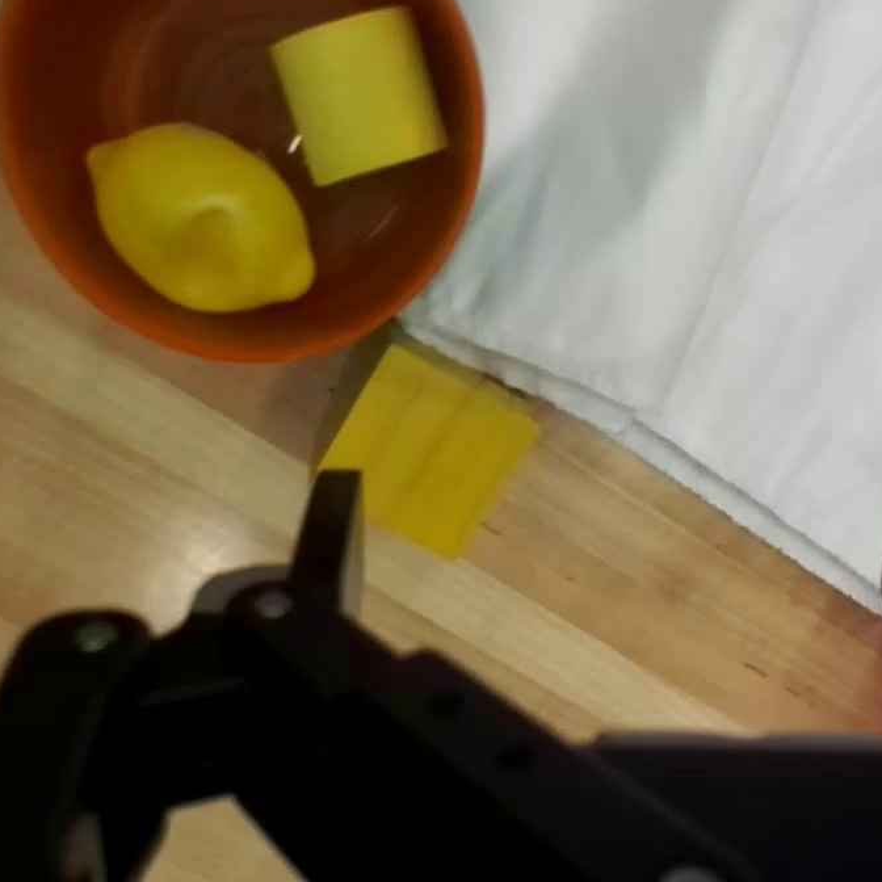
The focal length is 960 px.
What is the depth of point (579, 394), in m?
0.285
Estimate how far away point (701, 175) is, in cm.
28.2
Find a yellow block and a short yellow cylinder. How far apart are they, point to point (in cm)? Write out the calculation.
Yellow block: at (436, 452), depth ≈ 27.5 cm
Short yellow cylinder: at (362, 97), depth ≈ 23.1 cm
Offset across the image ≈ 8.9 cm
Depth offset = 27.5 - 23.1 = 4.4 cm
Distance = √(offset across the image² + depth offset²) = √(8.9² + 4.4²) = 9.9 cm
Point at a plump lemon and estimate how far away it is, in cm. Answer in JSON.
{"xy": [208, 219], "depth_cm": 23.3}
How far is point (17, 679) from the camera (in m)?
0.098
